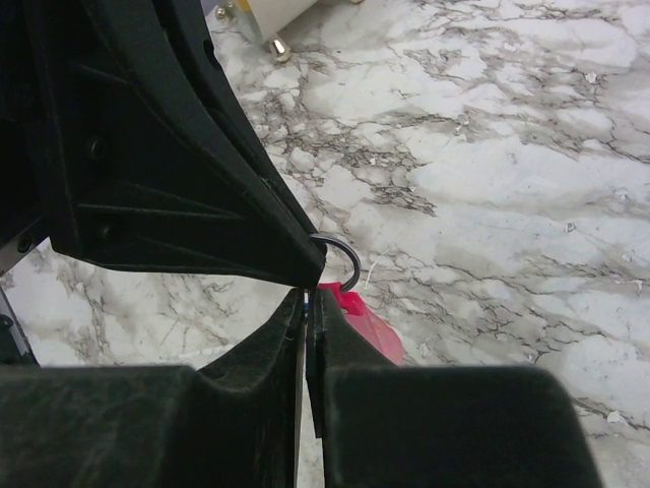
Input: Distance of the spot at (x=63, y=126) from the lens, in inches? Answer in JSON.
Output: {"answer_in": 3.9}
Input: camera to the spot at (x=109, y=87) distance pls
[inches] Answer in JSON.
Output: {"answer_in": 4.0}
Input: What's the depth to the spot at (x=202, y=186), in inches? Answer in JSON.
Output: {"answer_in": 4.7}
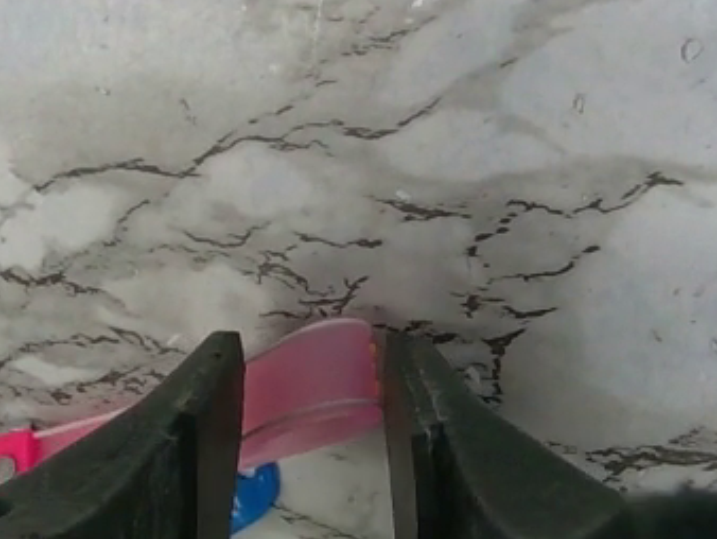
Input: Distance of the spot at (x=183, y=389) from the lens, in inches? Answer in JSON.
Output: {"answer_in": 5.1}
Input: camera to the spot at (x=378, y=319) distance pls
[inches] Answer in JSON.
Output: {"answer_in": 6.2}
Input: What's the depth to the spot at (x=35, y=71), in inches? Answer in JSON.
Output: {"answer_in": 6.5}
